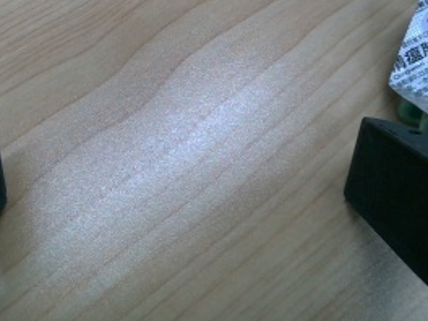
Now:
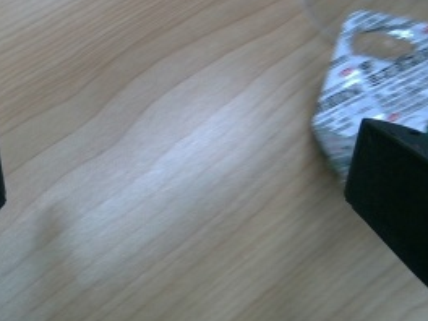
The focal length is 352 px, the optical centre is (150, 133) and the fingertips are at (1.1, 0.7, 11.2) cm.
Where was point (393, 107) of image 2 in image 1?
out of view
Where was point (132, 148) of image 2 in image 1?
[164, 111]
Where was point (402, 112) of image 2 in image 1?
out of view
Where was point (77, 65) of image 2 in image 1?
[92, 13]
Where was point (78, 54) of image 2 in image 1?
out of view
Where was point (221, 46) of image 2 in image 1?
out of view
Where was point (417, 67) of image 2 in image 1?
out of view
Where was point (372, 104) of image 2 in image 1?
out of view
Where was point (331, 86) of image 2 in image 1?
[416, 35]
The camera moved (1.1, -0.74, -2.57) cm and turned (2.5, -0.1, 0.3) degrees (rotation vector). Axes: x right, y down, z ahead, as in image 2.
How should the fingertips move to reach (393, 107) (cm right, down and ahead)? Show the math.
Same point in image 1: out of view, so can't triangulate
Depth by eye ≈ 12.7 cm
Right of the camera = (x - centre x) · depth / focal length = (393 - 150) · 12.7 / 352 = 8.8 cm
Down from the camera = (y - centre y) · depth / focal length = (107 - 133) · 12.7 / 352 = -0.9 cm
Offset = (right, down, depth) - fingertips = (8.8, -0.9, 12.7) - (1.1, 0.7, 11.2) = (7.7, -1.6, 1.5) cm
Would closing now pinch that exact spot? no
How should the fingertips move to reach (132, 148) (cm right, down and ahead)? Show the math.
Same point in image 1: (164, 111)
Lens distortion: small
With the camera's turn undone = (164, 111) rotated by (-2.5, 0.1, -0.3) degrees = (165, 126)
Shift in x = 165 - 132 = 33 px
Pixels from centre = 165 - 150 = 15 px
Depth = (focal length · move right - pixels from centre · move ahead) / shift = (352 · 1.1 - 15 · (-2.57)) / 33 = (387.2 - (-38.55)) / 33 = 425.75 / 33 = 12.9 cm
Right of the camera = (x - centre x) · depth / focal length = (132 - 150) · 12.9 / 352 = -0.7 cm
Down from the camera = (y - centre y) · depth / focal length = (148 - 133) · 12.9 / 352 = 0.5 cm
Offset = (right, down, depth) - fingertips = (-0.7, 0.5, 12.9) - (1.1, 0.7, 11.2) = (-1.8, -0.2, 1.7) cm
Would closing now pinch that exact spot? no
